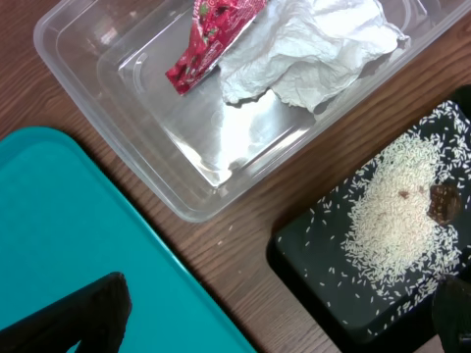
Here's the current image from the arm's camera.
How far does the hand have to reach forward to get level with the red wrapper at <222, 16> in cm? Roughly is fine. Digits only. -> 25
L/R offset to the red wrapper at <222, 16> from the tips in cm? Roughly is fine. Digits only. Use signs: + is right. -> -5
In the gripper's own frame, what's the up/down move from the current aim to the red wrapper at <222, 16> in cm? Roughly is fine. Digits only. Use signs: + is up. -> 8
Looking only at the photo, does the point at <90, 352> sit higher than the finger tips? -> no
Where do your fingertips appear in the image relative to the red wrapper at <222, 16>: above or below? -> below
